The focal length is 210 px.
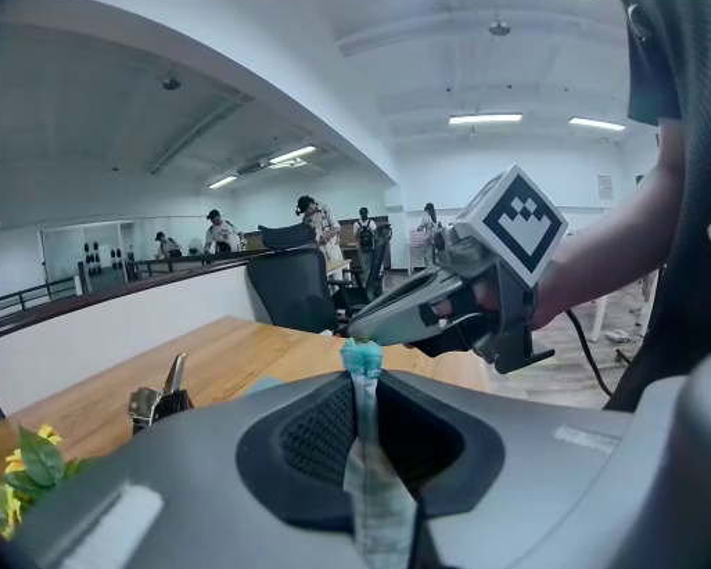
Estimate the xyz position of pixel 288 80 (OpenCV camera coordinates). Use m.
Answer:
(-0.517, -1.488, 1.095)

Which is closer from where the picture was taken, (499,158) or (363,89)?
(363,89)

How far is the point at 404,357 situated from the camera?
531 millimetres

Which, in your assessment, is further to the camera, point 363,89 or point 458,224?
point 363,89

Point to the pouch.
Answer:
[365, 362]

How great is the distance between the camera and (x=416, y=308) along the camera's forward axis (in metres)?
0.151

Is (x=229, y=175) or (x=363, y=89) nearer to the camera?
(x=363, y=89)

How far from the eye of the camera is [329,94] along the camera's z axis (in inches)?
62.35

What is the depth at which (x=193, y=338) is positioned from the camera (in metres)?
0.661

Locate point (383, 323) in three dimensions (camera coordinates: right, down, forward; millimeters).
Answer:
(21, 30, 159)

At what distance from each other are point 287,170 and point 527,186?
5.755 m

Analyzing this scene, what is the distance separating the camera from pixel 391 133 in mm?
3618

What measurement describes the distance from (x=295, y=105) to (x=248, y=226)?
4.600m

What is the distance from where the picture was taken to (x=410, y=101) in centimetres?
261.5

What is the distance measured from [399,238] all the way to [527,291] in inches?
186.98

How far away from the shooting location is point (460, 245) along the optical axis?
156 millimetres

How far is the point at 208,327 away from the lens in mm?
750

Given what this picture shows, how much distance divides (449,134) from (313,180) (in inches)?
131.13
